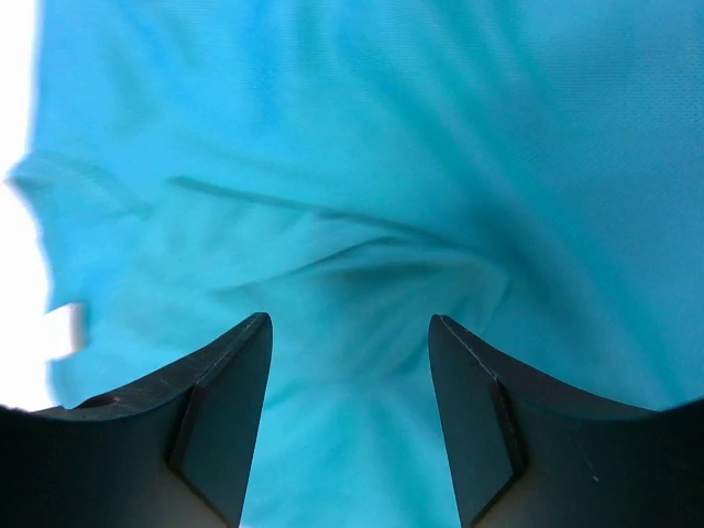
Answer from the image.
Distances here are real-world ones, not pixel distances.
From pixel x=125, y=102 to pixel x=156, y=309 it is 0.09 metres.
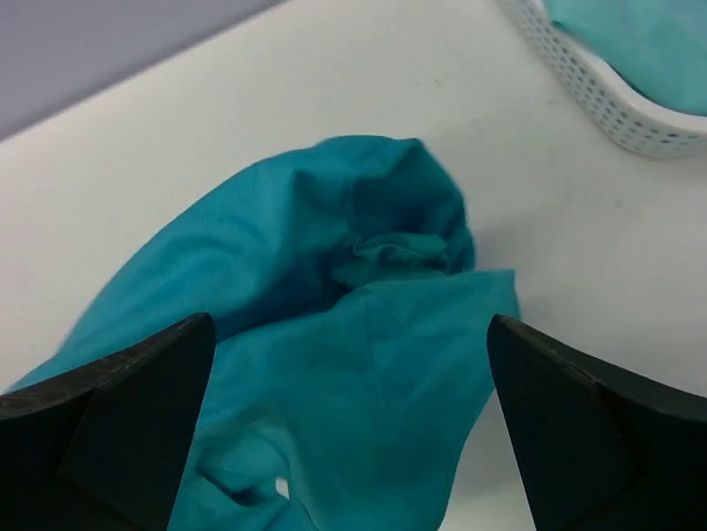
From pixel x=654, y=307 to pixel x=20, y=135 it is 0.66 metres.
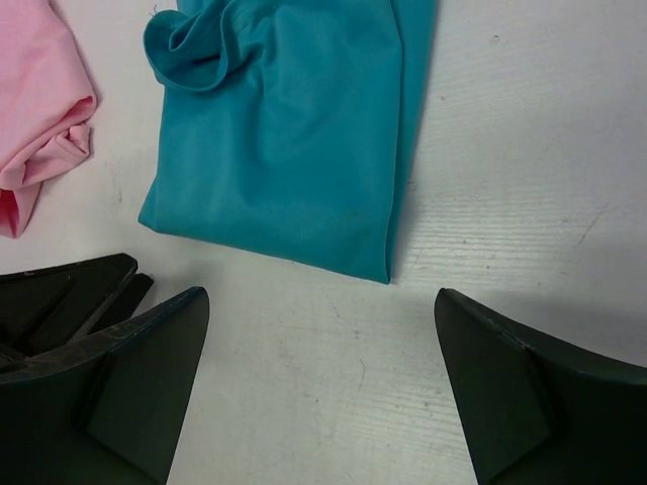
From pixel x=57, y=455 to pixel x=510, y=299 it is 0.20 metres.
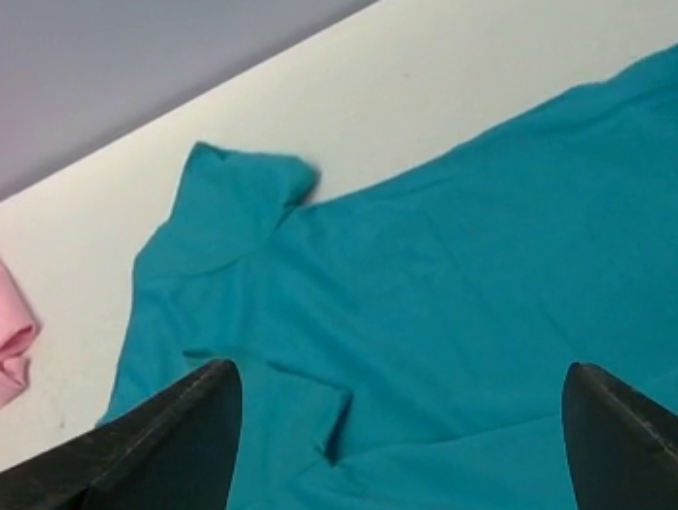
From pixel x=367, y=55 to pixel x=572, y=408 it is 0.54 metres.
